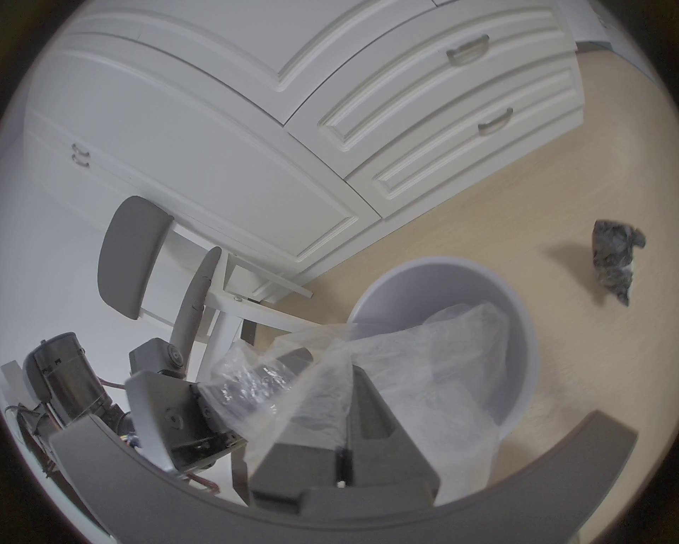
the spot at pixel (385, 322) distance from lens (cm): 28.5
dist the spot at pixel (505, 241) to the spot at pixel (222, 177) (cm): 70.7
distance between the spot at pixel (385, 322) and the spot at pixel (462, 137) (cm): 44.9
